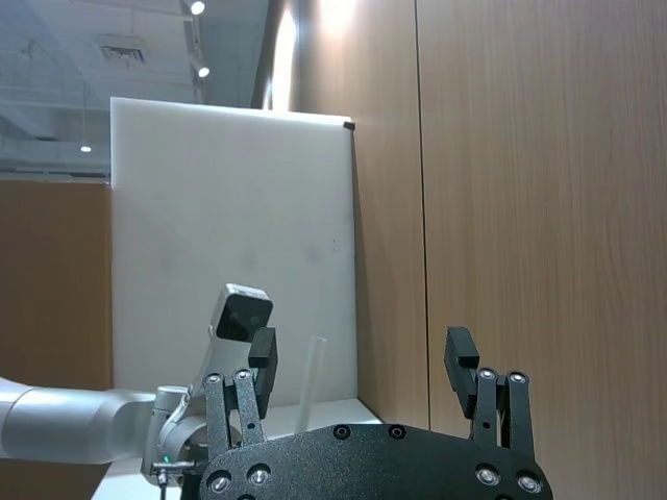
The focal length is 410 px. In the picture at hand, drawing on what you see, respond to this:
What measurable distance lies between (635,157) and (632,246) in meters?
0.068

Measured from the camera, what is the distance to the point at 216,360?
35.0 cm

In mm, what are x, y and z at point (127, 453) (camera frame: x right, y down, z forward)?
(-217, 213, 423)

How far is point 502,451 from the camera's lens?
0.107m

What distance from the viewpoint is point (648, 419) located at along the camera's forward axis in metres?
0.307

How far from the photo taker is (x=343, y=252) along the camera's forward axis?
3.155 ft

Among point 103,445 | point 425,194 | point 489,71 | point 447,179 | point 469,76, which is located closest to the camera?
point 103,445

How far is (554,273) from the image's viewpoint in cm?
39.0

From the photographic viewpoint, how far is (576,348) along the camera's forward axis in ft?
1.207

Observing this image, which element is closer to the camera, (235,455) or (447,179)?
(235,455)

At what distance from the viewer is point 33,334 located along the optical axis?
0.771m

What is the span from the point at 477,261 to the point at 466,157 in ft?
0.440

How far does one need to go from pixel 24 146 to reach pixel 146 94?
5.963ft

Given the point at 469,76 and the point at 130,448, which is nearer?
the point at 130,448

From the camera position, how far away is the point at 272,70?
232.2 cm

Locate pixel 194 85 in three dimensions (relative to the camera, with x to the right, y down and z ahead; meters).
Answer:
(-1.114, -1.297, 3.214)

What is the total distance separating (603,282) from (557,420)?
15.0 centimetres

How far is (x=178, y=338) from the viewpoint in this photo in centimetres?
85.1

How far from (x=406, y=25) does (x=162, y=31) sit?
249.3cm

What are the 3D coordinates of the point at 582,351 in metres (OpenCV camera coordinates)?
(0.220, 0.091, 0.363)

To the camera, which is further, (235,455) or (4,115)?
(4,115)

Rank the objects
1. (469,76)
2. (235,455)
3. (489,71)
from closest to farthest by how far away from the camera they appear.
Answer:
(235,455) < (489,71) < (469,76)

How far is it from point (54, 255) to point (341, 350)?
0.625 meters
